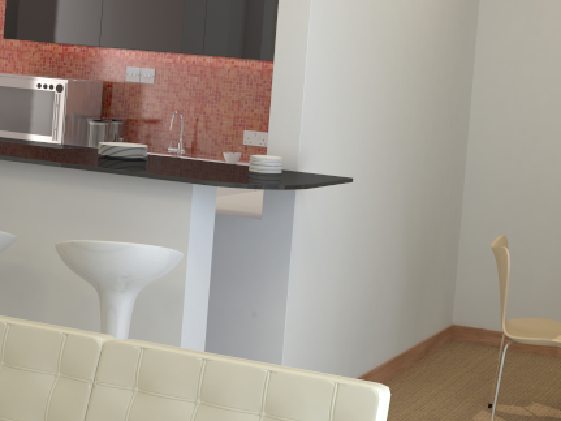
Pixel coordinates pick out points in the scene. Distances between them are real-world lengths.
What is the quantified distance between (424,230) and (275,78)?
1969 mm

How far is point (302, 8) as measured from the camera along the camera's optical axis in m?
5.03

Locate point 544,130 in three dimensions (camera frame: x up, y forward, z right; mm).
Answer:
(490, 7071, 1648)

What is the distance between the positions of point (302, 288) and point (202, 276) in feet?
2.22

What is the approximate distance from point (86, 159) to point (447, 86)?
2630 millimetres

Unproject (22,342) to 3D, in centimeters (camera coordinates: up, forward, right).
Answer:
(-34, 322, -68)

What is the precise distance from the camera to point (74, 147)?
5.48 metres

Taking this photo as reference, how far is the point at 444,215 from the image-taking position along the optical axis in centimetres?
704

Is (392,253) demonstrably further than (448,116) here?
No

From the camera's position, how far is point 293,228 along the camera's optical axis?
5136 mm

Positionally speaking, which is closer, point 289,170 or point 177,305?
point 177,305

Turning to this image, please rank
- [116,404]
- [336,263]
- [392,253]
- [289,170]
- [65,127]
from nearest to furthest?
[116,404] → [289,170] → [336,263] → [392,253] → [65,127]

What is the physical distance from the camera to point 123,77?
27.6 ft

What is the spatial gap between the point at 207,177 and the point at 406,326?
8.05ft

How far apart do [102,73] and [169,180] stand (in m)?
4.15

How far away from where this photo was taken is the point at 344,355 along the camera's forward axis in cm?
585

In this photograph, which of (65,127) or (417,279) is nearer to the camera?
(417,279)

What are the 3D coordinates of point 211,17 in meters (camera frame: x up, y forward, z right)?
(1.27, 7.66, -0.45)

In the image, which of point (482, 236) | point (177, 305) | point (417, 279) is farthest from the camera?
point (482, 236)

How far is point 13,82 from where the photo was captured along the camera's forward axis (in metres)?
8.26

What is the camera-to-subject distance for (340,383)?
283 centimetres

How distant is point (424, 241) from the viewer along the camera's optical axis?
6.76 meters

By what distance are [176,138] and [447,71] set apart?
2.29 m
